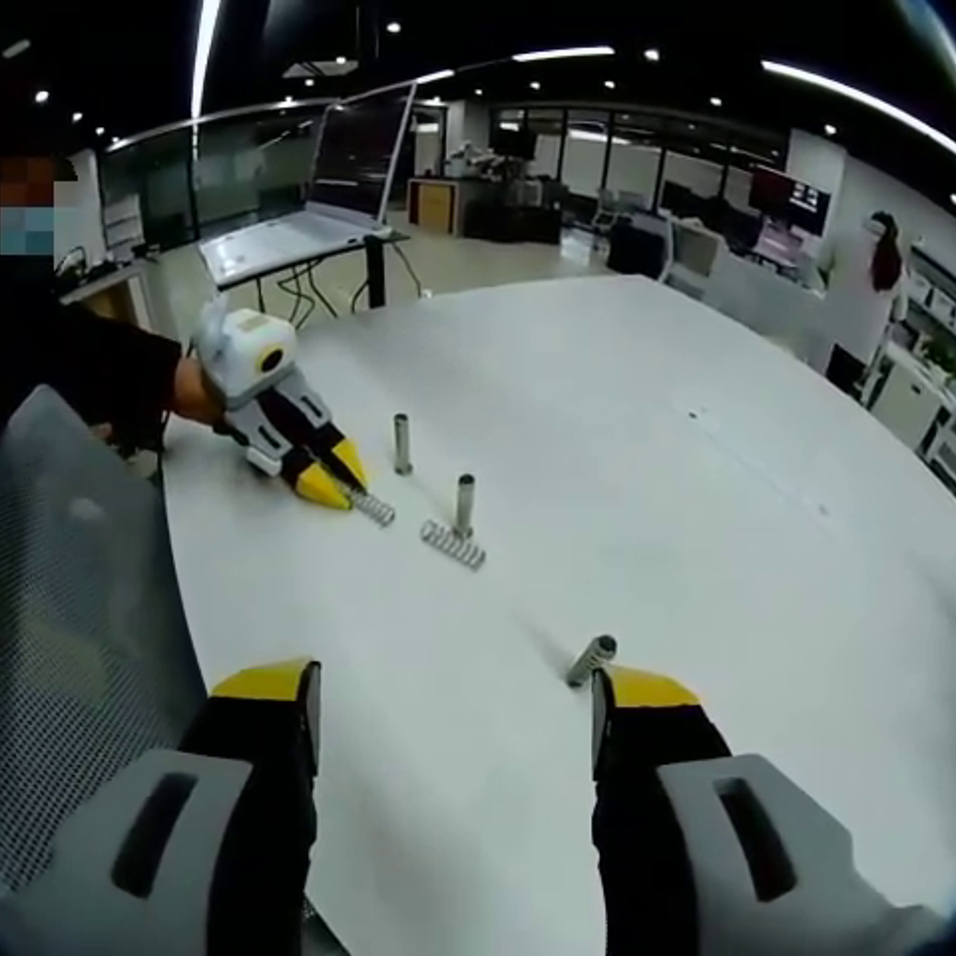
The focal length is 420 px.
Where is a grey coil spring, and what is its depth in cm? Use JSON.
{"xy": [437, 536], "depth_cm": 32.3}
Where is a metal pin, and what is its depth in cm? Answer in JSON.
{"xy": [600, 648], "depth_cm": 20.7}
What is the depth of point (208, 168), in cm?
364.6
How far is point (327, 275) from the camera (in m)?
3.177
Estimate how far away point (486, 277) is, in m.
3.234
